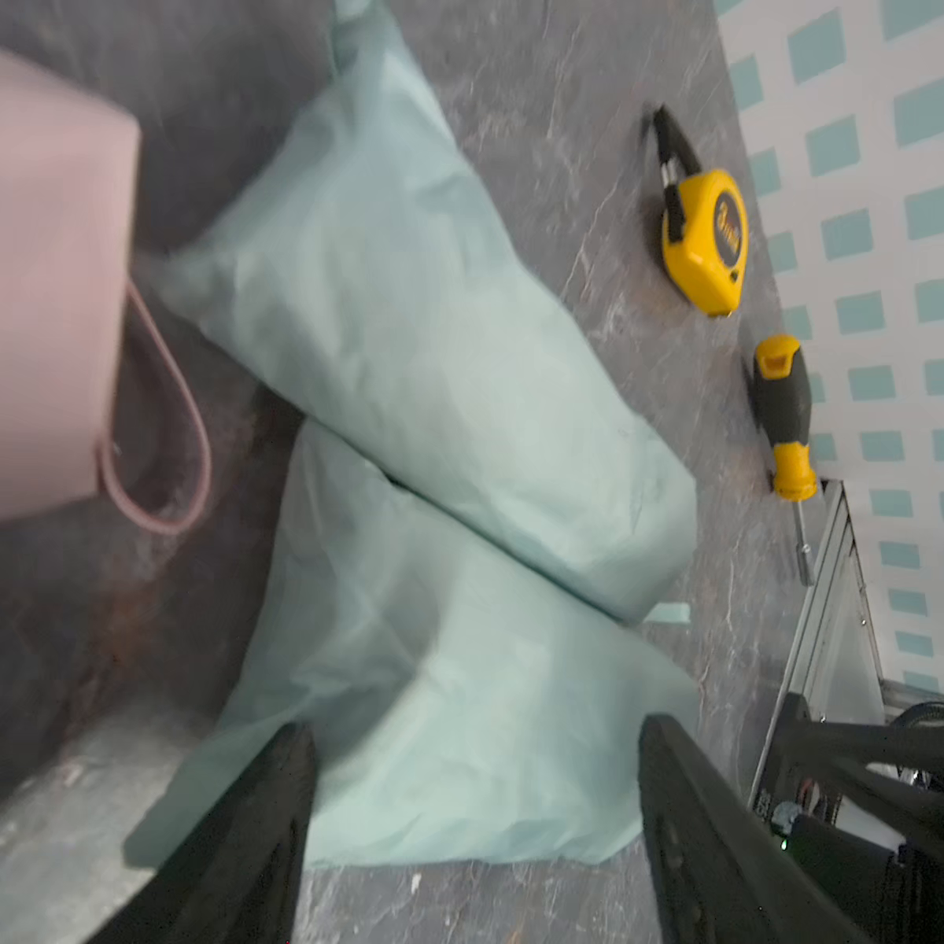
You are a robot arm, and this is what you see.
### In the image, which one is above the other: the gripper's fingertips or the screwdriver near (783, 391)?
The screwdriver near (783, 391).

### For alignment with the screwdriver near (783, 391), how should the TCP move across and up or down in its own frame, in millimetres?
197 mm right, 27 mm down.

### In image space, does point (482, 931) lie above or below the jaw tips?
Below.

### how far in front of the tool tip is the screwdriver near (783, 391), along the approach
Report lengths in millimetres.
254 mm.

